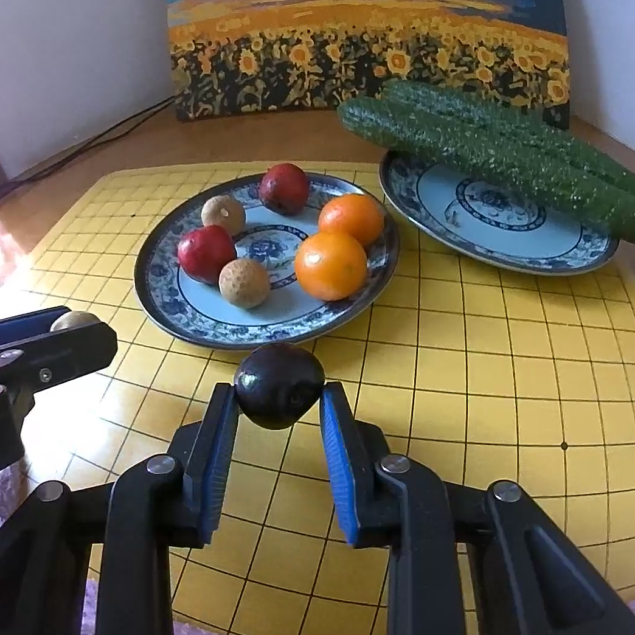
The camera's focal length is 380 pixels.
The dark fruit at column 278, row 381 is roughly 2.8 centimetres across.
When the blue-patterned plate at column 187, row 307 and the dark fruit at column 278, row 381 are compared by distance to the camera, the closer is the dark fruit.
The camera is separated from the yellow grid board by 14.8 centimetres.
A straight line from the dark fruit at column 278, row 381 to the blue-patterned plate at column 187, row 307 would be 9.4 centimetres long.
